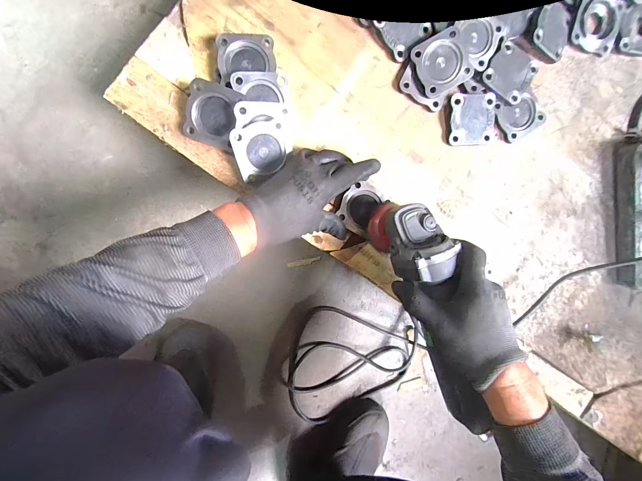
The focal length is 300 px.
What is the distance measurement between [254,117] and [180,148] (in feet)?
0.337

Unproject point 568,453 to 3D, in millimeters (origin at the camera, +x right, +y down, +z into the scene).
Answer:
(215, 185, 260)

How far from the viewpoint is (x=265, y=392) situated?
0.521m

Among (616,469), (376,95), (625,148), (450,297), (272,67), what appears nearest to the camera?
(450,297)

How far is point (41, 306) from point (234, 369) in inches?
13.53

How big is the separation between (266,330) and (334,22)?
0.477m

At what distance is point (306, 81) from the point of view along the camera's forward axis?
392mm

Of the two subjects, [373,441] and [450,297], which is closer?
[450,297]

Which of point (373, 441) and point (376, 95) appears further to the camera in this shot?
point (373, 441)

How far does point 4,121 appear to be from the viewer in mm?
444

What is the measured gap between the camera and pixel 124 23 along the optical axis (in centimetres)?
45.2

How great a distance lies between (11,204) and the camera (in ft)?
1.500

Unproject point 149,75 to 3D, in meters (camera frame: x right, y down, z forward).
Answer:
(-0.208, -0.200, 0.363)

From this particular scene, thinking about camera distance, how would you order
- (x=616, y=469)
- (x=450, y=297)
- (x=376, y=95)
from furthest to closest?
(x=616, y=469) > (x=376, y=95) > (x=450, y=297)

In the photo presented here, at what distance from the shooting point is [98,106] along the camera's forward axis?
454mm

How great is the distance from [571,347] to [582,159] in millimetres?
300

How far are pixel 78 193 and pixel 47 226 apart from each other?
0.070 meters

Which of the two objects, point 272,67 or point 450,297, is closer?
point 450,297

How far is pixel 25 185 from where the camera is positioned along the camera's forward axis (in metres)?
0.457

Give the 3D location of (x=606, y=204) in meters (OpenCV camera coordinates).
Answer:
(0.447, -0.056, 0.470)

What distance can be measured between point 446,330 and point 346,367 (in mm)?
292

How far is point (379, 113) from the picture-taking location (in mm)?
414

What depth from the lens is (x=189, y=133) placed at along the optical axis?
1.198 feet
